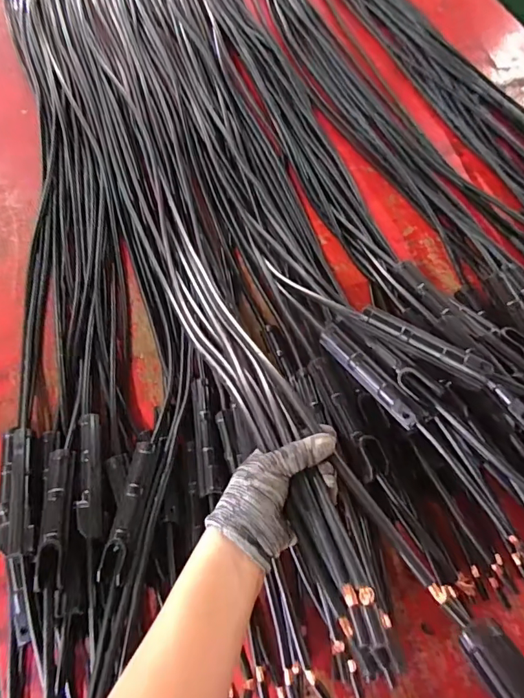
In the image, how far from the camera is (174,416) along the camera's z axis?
598 millimetres

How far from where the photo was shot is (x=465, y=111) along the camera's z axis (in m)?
0.868

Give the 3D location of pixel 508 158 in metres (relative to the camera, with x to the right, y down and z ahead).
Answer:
(0.434, -0.336, 0.816)

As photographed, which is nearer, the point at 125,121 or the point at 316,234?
the point at 316,234

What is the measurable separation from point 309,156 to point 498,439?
0.554 meters

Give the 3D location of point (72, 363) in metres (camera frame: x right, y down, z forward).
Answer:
(-0.269, 0.021, 0.656)

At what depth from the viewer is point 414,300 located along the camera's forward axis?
62.0cm

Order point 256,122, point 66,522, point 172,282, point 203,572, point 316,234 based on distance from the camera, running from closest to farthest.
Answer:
point 203,572
point 66,522
point 172,282
point 316,234
point 256,122

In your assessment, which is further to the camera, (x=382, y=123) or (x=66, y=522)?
(x=382, y=123)

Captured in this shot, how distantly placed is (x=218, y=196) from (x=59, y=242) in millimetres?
269

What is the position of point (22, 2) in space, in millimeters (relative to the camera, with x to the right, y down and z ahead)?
(-504, -730, 973)

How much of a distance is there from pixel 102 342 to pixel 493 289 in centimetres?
56.3

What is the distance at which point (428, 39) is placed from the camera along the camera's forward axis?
0.942 m

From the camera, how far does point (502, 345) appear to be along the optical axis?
1.904 feet

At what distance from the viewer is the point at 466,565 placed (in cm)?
53.9

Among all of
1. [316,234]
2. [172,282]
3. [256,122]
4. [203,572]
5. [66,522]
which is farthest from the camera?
[256,122]

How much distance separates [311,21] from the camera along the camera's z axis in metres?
0.975

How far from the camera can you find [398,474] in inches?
21.34

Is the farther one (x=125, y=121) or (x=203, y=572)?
(x=125, y=121)

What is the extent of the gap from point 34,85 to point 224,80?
36.3 cm

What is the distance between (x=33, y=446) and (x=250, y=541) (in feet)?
1.181

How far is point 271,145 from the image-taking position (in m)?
0.825

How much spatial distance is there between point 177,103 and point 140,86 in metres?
0.087
